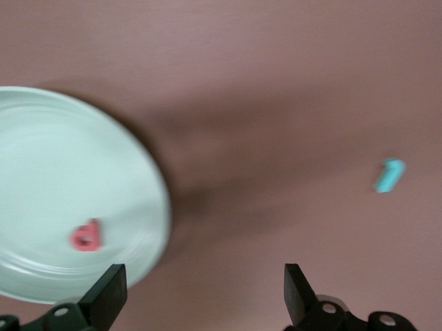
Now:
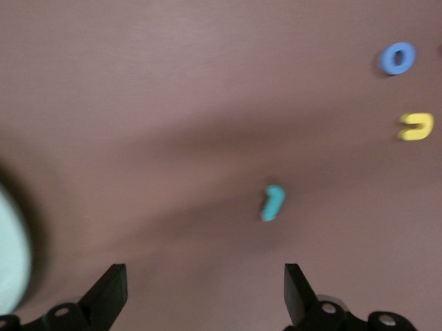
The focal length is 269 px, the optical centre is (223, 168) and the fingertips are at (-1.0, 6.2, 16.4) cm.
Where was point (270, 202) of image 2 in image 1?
[387, 175]
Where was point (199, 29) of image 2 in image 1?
out of view
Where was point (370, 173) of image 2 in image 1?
out of view
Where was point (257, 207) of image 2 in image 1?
[371, 179]
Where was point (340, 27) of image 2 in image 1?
out of view
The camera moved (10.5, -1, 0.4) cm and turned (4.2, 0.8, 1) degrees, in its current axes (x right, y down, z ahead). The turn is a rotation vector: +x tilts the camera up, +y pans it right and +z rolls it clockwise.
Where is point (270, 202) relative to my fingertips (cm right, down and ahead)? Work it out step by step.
Match in image 1: (387, 175)
Lens distortion: small
Corrected for the turn = (387, 175) rotated by (-4.2, -0.8, -1) degrees = (383, 192)
Shift in x = 383 - 270 = 113 px
Pixels from centre = 383 - 223 = 160 px
Depth = (focal length × move right - pixels from centre × move ahead) / shift = (269 × 10.5 - 160 × 0.4) / 113 = (2824.5 - 64) / 113 = 2760.5 / 113 = 24.4 cm
Right of the camera = (x - centre x) × depth / focal length = (270 - 223) × 24.4 / 269 = 4.3 cm
Down from the camera = (y - centre y) × depth / focal length = (202 - 168) × 24.4 / 269 = 3.1 cm
Offset = (right, down, depth) - fingertips = (4.3, 3.1, 24.4) - (-1.0, 6.2, 16.4) = (5.3, -3.1, 8.0) cm
Between the fingers? no
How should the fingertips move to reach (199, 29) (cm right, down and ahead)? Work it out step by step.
Match in image 1: out of view, so can't triangulate
Estimated depth ≈ 20.3 cm
Right of the camera = (x - centre x) × depth / focal length = (199 - 223) × 20.3 / 269 = -1.8 cm
Down from the camera = (y - centre y) × depth / focal length = (29 - 168) × 20.3 / 269 = -10.5 cm
Offset = (right, down, depth) - fingertips = (-1.8, -10.5, 20.3) - (-1.0, 6.2, 16.4) = (-0.8, -16.7, 3.9) cm
Between the fingers? no
